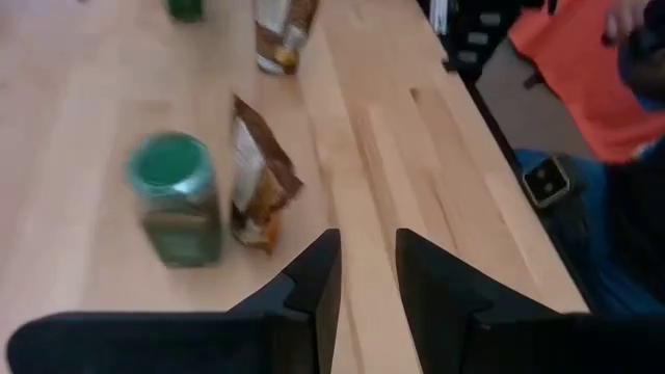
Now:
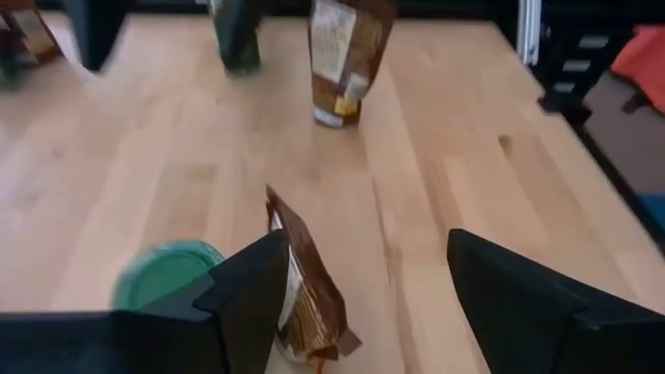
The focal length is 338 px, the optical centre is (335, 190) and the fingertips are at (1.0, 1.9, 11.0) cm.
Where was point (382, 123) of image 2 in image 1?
[317, 72]
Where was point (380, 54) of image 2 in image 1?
[315, 10]
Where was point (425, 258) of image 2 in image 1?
[351, 176]
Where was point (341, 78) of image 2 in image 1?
[283, 30]
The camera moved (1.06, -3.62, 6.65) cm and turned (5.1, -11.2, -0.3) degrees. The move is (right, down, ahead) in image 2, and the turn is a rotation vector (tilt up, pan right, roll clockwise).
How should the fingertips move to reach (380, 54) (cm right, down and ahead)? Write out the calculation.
Match in image 1: (315, 10)
Lens distortion: small
Corrected for the turn = (315, 10) rotated by (-5.1, 11.2, 0.3) degrees = (382, 46)
Parallax in y = 46 - 54 = -8 px, too small to triangulate
Depth by eye: about 28.8 cm
Right of the camera = (x - centre x) * depth / focal length = (380 - 335) * 28.8 / 338 = 3.8 cm
Down from the camera = (y - centre y) * depth / focal length = (54 - 190) * 28.8 / 338 = -11.6 cm
From the fingertips = (right, down, depth) - fingertips = (3.8, -11.6, 28.8) - (1.0, 1.9, 11.0) = (2.8, -13.5, 17.8) cm
Would the fingertips close on that exact spot? no
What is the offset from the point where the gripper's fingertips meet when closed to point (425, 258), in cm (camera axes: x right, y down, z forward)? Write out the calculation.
Match in image 1: (351, 176)
Lens distortion: small
Corrected for the turn = (351, 176) rotated by (-5.1, 11.2, 0.3) degrees = (419, 206)
Parallax in y = 206 - 258 = -52 px
Pixels from centre = 206 - 190 = 16 px
Depth = (focal length * move down - pixels from centre * move ahead) / parallax = (338 * (-3.62) - 16 * 6.65) / (-52) = (-1223.56 - 106.4) / (-52) = -1329.96 / (-52) = 25.6 cm
Right of the camera = (x - centre x) * depth / focal length = (425 - 335) * 25.6 / 338 = 6.8 cm
Down from the camera = (y - centre y) * depth / focal length = (258 - 190) * 25.6 / 338 = 5.2 cm
From the fingertips = (right, down, depth) - fingertips = (6.8, 5.2, 25.6) - (1.0, 1.9, 11.0) = (5.8, 3.3, 14.6) cm
Would the fingertips close on that exact spot? no
